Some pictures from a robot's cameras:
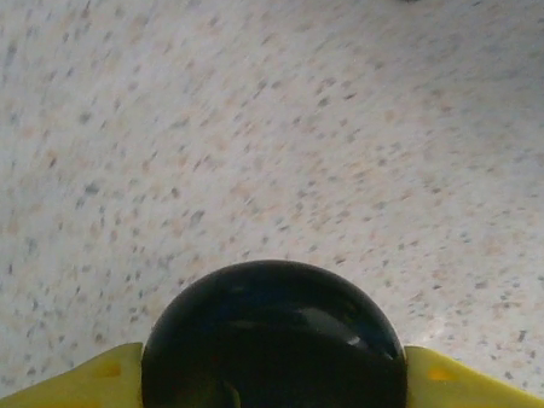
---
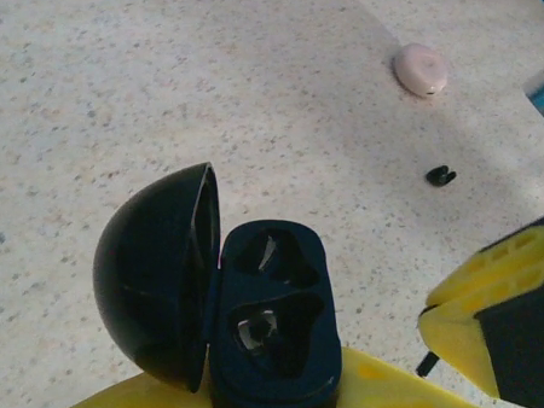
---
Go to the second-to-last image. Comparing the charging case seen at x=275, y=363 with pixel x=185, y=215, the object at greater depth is pixel x=185, y=215.
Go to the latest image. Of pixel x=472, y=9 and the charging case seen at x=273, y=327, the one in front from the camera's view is the charging case seen at x=273, y=327.
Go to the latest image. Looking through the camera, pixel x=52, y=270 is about 0.217 meters away.
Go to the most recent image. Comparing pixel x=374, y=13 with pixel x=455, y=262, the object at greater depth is pixel x=374, y=13.
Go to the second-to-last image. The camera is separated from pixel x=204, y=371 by 0.076 meters.
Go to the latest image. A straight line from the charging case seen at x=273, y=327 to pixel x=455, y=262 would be 0.294 meters long.
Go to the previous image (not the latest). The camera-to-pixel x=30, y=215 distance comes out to 0.160 meters.
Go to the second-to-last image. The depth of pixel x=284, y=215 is 0.182 meters.
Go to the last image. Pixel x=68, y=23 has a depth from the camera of 0.281 meters.
